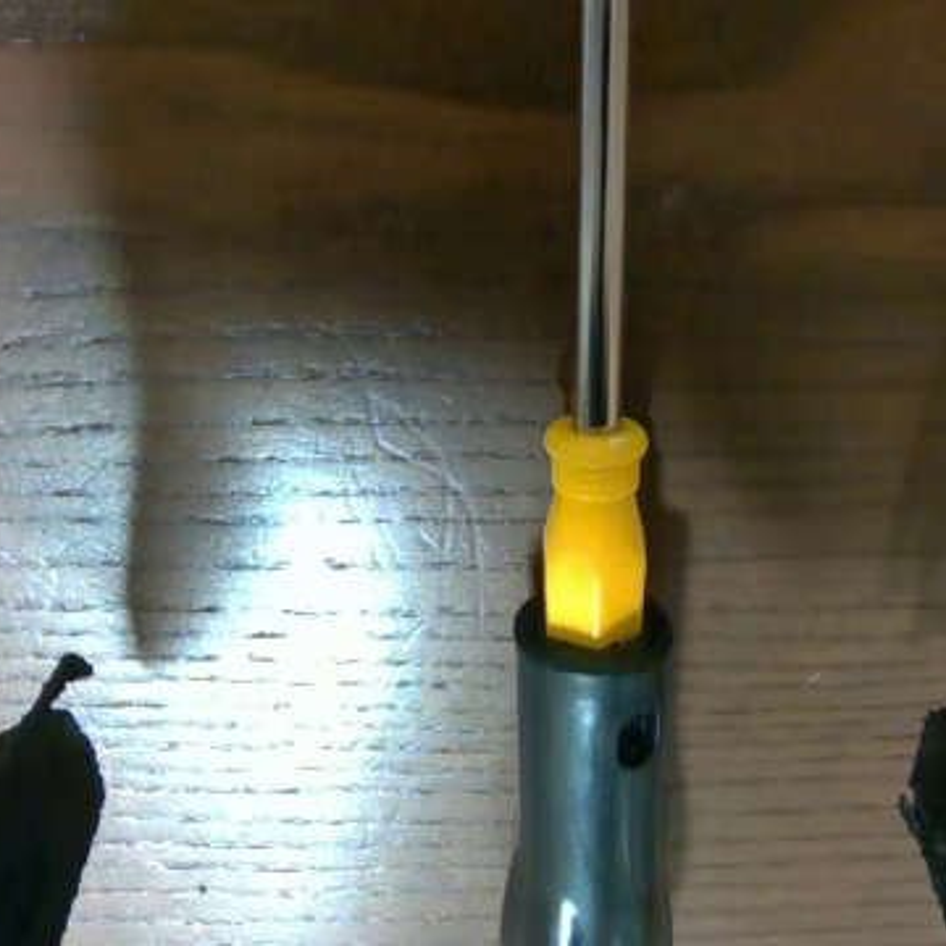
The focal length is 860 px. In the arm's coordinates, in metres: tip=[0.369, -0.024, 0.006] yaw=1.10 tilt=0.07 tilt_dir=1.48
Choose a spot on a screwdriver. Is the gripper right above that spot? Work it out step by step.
Screwdriver: pixel (595, 634)
Where the gripper would land: (486, 682)
Error right in the image ≈ 0.011 m
Error up in the image ≈ 0.018 m
Image right, in the arm's axes = (cos(yaw), sin(yaw)) = (cos(1.10), sin(1.10)) = (0.454, 0.891)
Image up, in the arm's axes = (-sin(yaw), cos(yaw)) = (-0.891, 0.454)
Move = error right × image right + error up × image up = 0.011 × (0.454, 0.891) + 0.018 × (-0.891, 0.454) = (-0.011, 0.018) m
Target = tip + move = (0.369, -0.024) + (-0.011, 0.018) = (0.358, -0.006) m
Distance to move = √((-0.011)² + 0.018²) = 0.021 m
Lined up (within 0.02 m)? 0.021 ≥ 0.02, so no
